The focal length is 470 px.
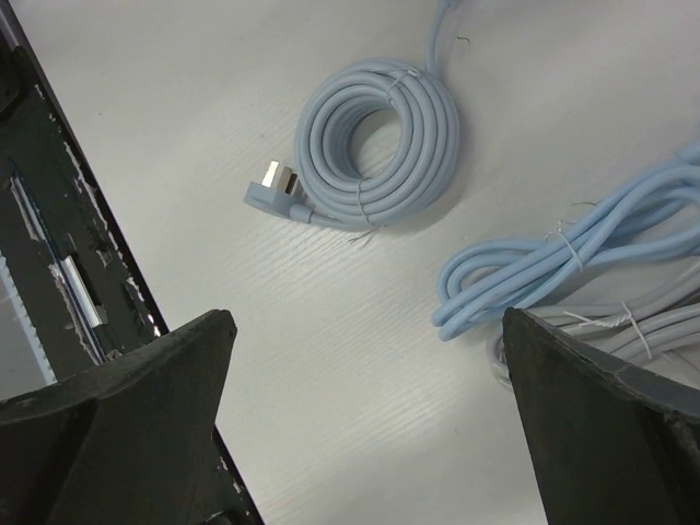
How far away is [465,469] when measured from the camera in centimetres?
29.9

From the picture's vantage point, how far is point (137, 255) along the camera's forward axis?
0.399m

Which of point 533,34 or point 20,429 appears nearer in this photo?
point 20,429

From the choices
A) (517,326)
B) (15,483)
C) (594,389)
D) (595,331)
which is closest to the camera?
(15,483)

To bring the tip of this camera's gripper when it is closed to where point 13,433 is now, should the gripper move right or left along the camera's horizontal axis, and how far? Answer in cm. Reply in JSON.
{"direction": "left", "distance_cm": 4.7}

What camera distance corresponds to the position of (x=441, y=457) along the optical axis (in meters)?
0.305

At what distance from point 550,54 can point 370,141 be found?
0.422 ft

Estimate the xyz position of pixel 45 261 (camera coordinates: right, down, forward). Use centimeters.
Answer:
(-27.0, 0.0, 42.9)

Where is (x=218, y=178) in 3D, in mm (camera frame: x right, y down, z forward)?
(-103, -66, 375)

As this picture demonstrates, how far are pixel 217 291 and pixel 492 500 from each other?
24.4 cm

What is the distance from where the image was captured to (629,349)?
0.247 m

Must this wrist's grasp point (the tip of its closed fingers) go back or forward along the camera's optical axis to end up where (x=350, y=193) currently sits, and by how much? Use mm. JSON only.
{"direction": "forward", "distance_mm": 156}

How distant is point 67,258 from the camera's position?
1.385 ft

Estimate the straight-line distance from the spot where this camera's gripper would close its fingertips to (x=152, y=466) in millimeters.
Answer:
73

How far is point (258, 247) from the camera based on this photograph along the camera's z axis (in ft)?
1.179

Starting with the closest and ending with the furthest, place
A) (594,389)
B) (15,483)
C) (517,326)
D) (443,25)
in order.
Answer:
(15,483) < (594,389) < (517,326) < (443,25)

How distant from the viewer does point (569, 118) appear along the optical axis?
28.8cm

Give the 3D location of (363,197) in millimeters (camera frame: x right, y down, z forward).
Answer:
(9, -41, 301)

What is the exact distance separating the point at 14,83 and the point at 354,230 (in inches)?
14.21

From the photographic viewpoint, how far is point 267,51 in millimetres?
365

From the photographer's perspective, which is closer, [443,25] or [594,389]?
[594,389]

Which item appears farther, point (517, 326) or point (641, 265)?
point (641, 265)

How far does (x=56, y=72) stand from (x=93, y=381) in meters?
0.458

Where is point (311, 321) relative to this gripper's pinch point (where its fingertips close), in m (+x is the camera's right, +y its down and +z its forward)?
(-0.032, 0.025, 0.192)

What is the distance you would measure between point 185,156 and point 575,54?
29.4 cm

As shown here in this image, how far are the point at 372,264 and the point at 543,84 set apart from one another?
0.160m

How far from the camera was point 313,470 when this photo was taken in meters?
0.335
